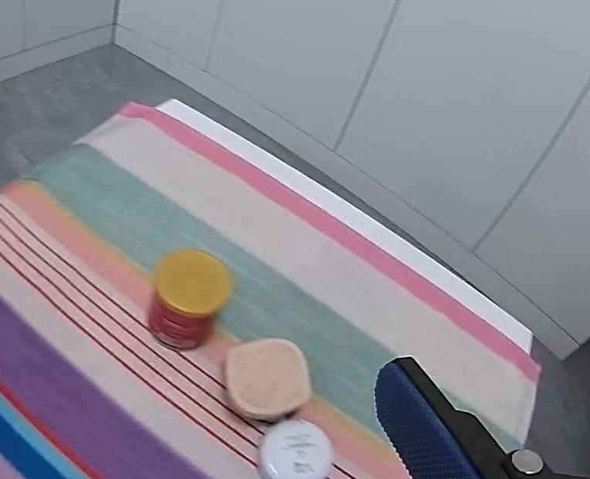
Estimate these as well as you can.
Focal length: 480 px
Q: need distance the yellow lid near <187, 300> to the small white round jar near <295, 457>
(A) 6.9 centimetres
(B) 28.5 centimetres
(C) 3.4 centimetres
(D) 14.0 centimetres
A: (D)
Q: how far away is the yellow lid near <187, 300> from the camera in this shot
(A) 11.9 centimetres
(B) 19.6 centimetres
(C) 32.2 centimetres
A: (C)
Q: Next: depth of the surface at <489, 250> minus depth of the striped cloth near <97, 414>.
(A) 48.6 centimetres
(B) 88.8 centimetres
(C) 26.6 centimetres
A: (B)
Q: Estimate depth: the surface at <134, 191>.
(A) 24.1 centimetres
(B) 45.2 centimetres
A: (B)
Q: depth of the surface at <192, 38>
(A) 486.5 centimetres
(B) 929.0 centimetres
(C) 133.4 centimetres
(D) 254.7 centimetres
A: (C)
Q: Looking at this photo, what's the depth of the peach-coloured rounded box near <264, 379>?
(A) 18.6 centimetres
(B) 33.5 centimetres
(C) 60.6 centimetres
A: (B)
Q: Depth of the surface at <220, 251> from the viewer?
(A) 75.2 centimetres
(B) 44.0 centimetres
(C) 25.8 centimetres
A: (B)
